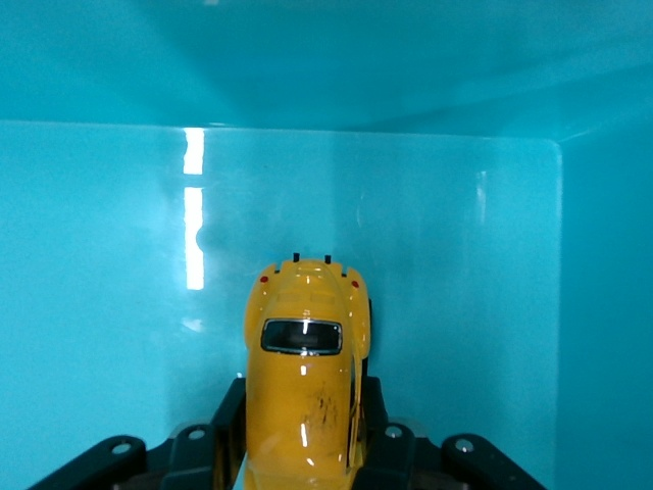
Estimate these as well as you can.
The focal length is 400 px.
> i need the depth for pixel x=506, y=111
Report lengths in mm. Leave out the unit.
155
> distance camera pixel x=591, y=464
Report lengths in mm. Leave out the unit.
174
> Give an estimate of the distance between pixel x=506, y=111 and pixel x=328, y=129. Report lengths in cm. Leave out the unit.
7.3
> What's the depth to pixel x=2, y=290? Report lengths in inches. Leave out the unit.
6.4
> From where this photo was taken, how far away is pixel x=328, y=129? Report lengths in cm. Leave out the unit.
17.5
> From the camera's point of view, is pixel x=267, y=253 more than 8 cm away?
Yes.
